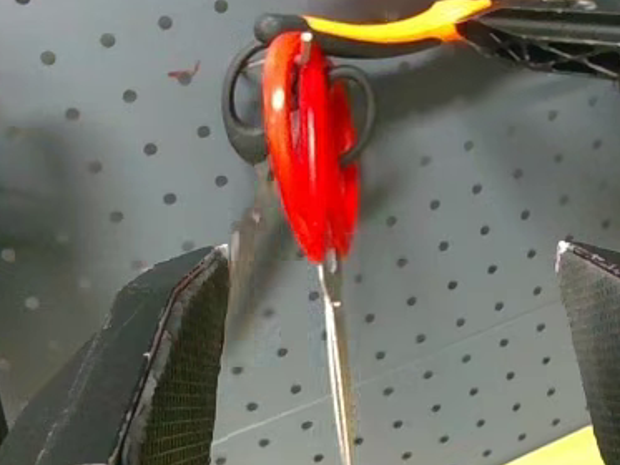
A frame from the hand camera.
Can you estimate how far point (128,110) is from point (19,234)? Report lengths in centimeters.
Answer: About 7.2 centimeters
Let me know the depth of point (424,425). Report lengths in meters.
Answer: About 0.384 meters
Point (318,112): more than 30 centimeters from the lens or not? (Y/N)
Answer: N
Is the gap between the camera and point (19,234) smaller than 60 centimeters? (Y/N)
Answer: Y
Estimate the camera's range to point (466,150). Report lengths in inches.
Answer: About 12.8 inches
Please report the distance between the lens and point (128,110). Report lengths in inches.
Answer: About 11.0 inches
